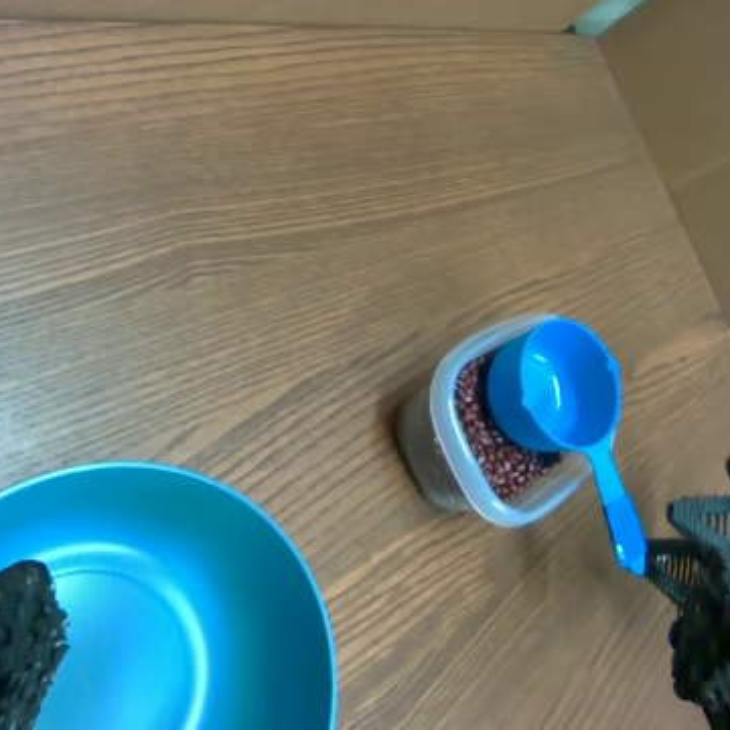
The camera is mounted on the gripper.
Sideways distance, fingertips to the deep blue round bowl at (203,651)? Report lengths in cm. Answer in a sentence.
Measured left/right from the fingertips, the deep blue round bowl at (203,651) sits 8.1 centimeters to the left.

How much approach distance remains between the fingertips and the deep blue round bowl at (203,651)? Report lengths in cm. Answer in a sentence.
The deep blue round bowl at (203,651) lies ahead of the gripper tips, along the gripper axis, by 13.8 centimeters.

Is the tool tip left of the blue scoop at (554,368)? True or false?
True.

Would moving the gripper 21 centimeters in its pointing direction leave it still before the blue scoop at (554,368)? True or false?
True.

